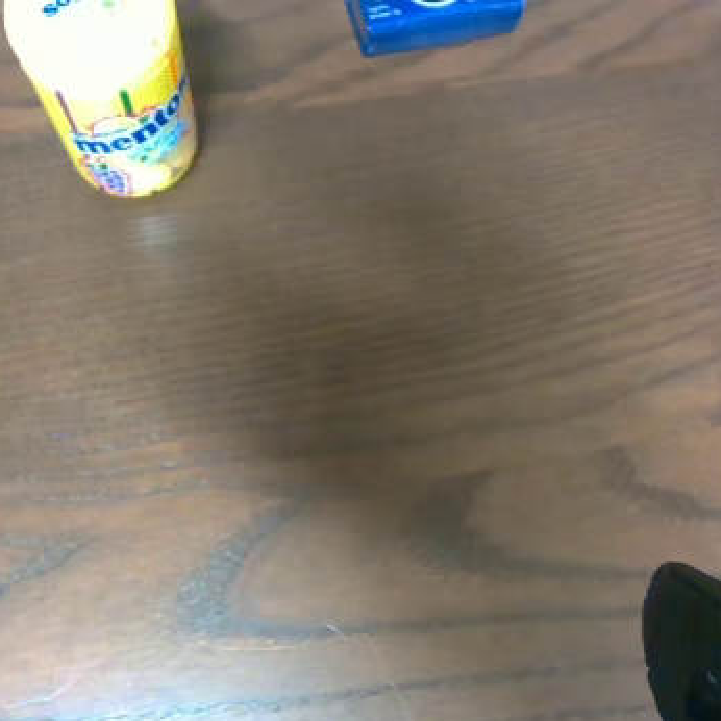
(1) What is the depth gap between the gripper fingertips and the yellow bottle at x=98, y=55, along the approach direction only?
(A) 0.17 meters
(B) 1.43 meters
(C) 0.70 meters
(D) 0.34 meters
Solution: A
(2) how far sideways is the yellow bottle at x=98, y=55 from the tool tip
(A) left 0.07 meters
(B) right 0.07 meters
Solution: A
